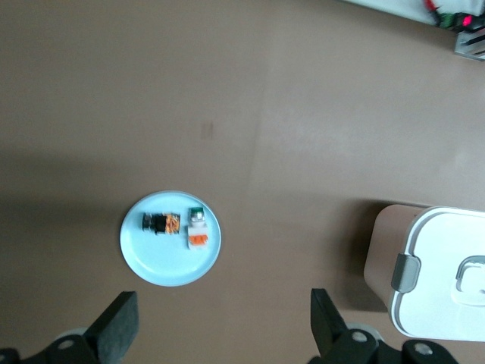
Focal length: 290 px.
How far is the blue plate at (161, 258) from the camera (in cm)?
53.9
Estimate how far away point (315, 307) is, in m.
0.14
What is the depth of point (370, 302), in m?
0.66
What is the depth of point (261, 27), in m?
0.53
